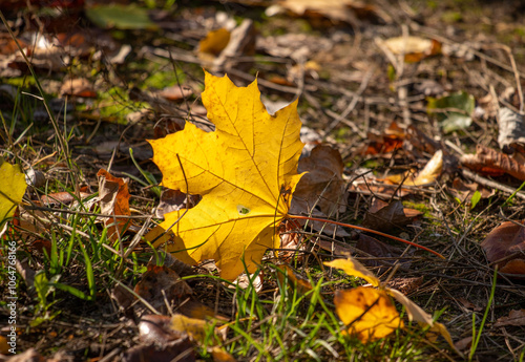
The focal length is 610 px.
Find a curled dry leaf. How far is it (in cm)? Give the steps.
Location: (397, 295)
Opposite edges: (335, 259), (461, 354)
Size in pixels = √((461 − 335)² + (354 − 259)²) = 158 px
Physical size ≈ 9.1 cm
Distance from the camera = focal length × physical size ÷ size in pixels = 610 × 9.1 ÷ 158 = 35.1 cm
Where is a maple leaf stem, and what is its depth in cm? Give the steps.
Location: (365, 230)
Opposite edges: (288, 215), (443, 257)
Size in pixels = √((443 − 288)² + (257 − 215)²) = 161 px
Physical size ≈ 11.0 cm
Distance from the camera = focal length × physical size ÷ size in pixels = 610 × 11.0 ÷ 161 = 41.7 cm
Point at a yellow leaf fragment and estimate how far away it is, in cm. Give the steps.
Location: (230, 177)
Opposite edges: (222, 276), (255, 81)
Size in pixels = √((255 − 222)² + (276 − 81)²) = 198 px
Physical size ≈ 13.2 cm
Distance from the camera = focal length × physical size ÷ size in pixels = 610 × 13.2 ÷ 198 = 40.7 cm
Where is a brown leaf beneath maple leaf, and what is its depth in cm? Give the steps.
Location: (321, 187)
Opposite edges: (320, 229), (321, 145)
Size in pixels = √((321 − 320)² + (229 − 145)²) = 84 px
Physical size ≈ 7.0 cm
Distance from the camera = focal length × physical size ÷ size in pixels = 610 × 7.0 ÷ 84 = 50.8 cm
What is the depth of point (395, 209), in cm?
48.3
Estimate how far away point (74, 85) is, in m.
0.67
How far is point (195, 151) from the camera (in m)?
0.40
